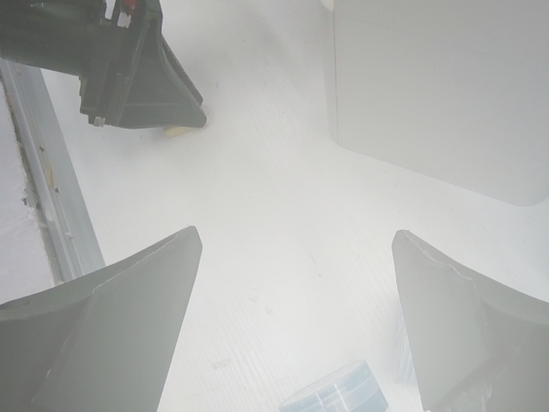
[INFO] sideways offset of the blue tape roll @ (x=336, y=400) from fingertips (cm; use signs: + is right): +2.1
